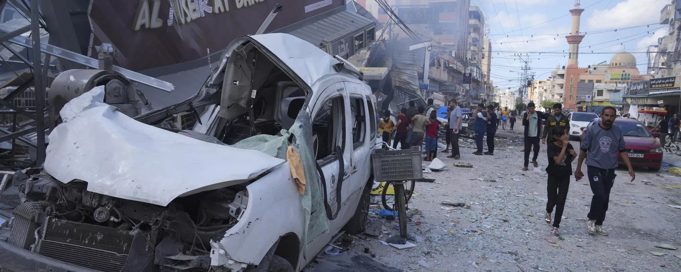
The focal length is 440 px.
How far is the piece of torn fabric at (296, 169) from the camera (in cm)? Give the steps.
Endpoints: (289, 145), (303, 193)
Actual size ≈ 32.9 cm
Size in pixels = √((303 − 289)² + (193 − 145)²) = 50 px
Distance from the camera = focal length × actual size ÷ size in pixels = 440 × 32.9 ÷ 50 = 289.5 cm
